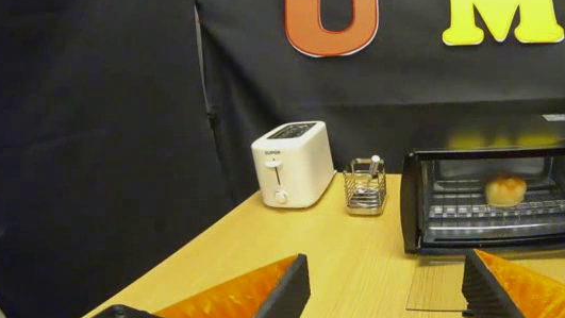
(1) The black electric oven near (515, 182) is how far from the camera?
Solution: 0.444 metres
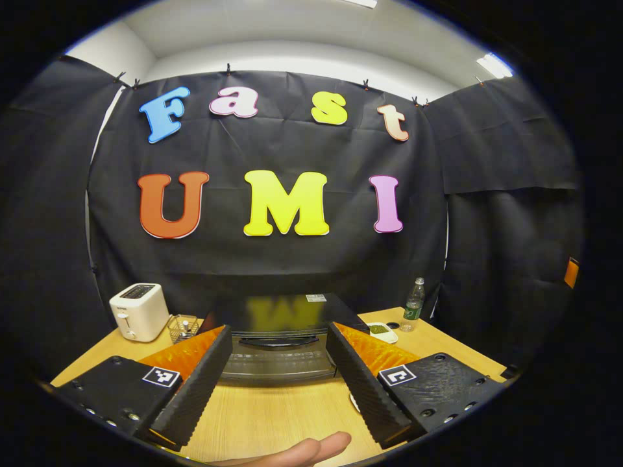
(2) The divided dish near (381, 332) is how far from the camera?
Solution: 0.568 metres
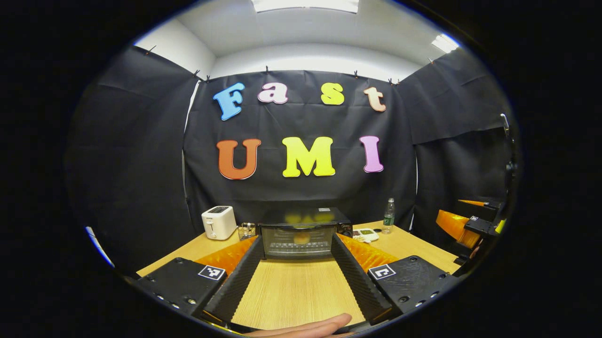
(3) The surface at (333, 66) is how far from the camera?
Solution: 1.133 metres
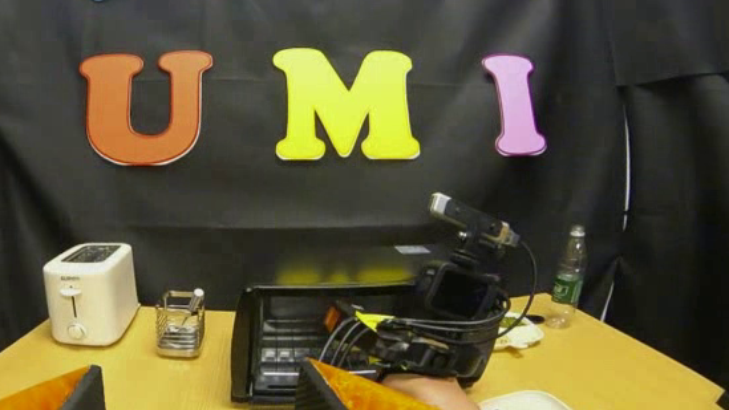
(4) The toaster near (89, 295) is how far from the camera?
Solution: 0.543 metres
